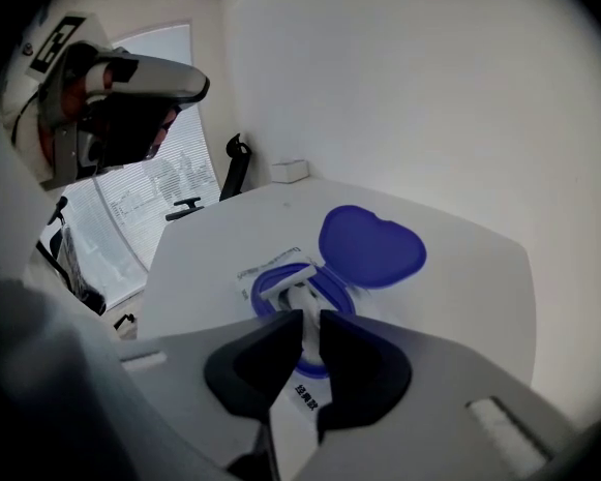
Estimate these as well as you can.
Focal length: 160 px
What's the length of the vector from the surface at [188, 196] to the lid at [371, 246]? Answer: Around 158.3 cm
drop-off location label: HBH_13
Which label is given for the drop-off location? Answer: The drop-off location label is HBH_13.
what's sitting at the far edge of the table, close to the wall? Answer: a small white box
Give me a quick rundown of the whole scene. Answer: A gripper with black fingers is reaching over a white table toward an open blue case with white items in it, which sits on a printed packet. Another robot gripper with a black-and-white marker hangs at the upper left. Behind are a white wall, a window with blinds and parts of black office chairs.
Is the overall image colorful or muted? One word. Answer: Muted
